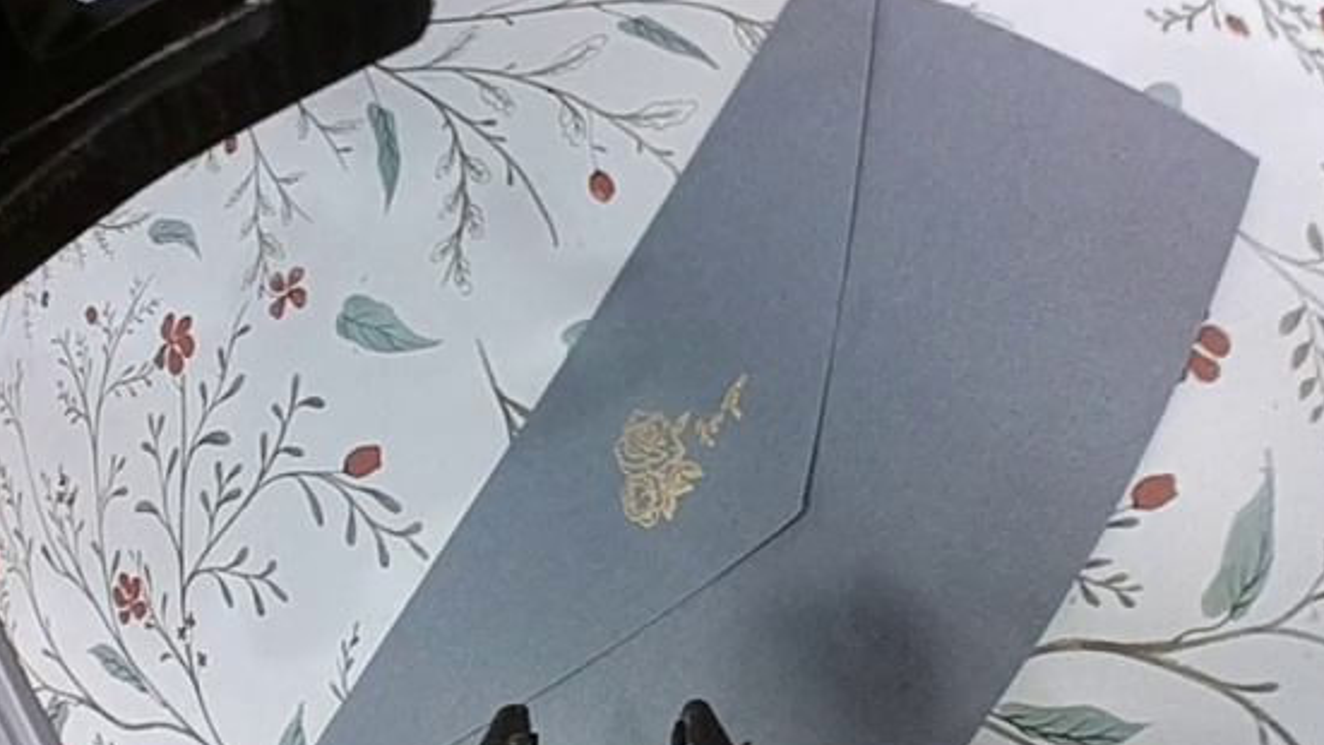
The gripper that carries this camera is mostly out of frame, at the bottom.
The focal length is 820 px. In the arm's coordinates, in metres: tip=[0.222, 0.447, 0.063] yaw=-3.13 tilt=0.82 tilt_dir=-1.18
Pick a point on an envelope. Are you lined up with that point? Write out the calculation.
Envelope: at (818, 474)
Spot straight below the gripper: (712, 674)
Offset right in the image: about 0.021 m
Offset up in the image: about 0.037 m
Image right, in the arm's axes = (cos(yaw), sin(yaw)) = (cos(-3.13), sin(-3.13)) = (-1.000, -0.012)
Image up, in the arm's axes = (-sin(yaw), cos(yaw)) = (0.012, -1.000)
Move = offset right * image right + offset up * image up = 0.021 * (-1.000, -0.012) + 0.037 * (0.012, -1.000) = (-0.021, -0.037) m
New position = tip + move = (0.222, 0.447) + (-0.021, -0.037) = (0.201, 0.410) m
Length of the move = sqrt((-0.021)^2 + (-0.037)^2) = 0.043 m
Lined up (within 0.02 m)? 0.043 >= 0.02, so no
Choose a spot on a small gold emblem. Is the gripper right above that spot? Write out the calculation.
Small gold emblem: at (652, 457)
Spot straight below the gripper: (712, 674)
Offset right in the image: about -0.012 m
Offset up in the image: about 0.043 m
Image right, in the arm's axes = (cos(yaw), sin(yaw)) = (cos(-3.13), sin(-3.13)) = (-1.000, -0.012)
Image up, in the arm's axes = (-sin(yaw), cos(yaw)) = (0.012, -1.000)
Move = offset right * image right + offset up * image up = -0.012 * (-1.000, -0.012) + 0.043 * (0.012, -1.000) = (0.013, -0.043) m
New position = tip + move = (0.222, 0.447) + (0.013, -0.043) = (0.235, 0.404) m
Length of the move = sqrt(0.013^2 + (-0.043)^2) = 0.045 m
Lined up (within 0.02 m)? 0.045 >= 0.02, so no
